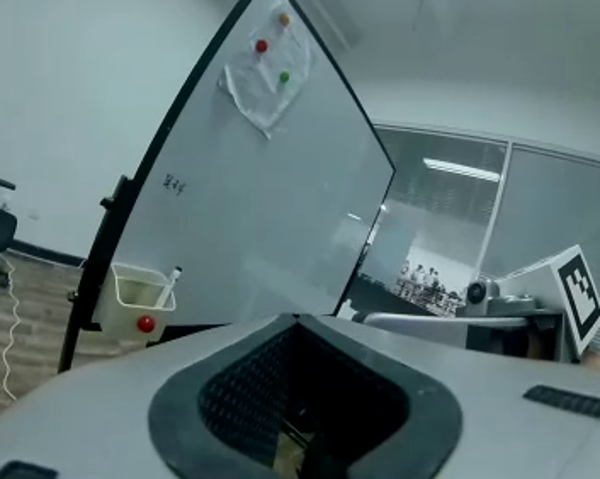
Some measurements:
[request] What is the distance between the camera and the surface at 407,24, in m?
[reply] 2.081 m.
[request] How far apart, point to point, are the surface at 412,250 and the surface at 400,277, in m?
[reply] 0.228 m.
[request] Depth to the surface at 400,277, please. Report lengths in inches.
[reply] 75.9 in.
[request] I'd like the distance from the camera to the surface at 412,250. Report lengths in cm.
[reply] 191.1 cm.
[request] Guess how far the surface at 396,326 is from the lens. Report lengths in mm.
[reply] 140 mm.
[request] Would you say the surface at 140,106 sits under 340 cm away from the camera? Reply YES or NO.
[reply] YES.
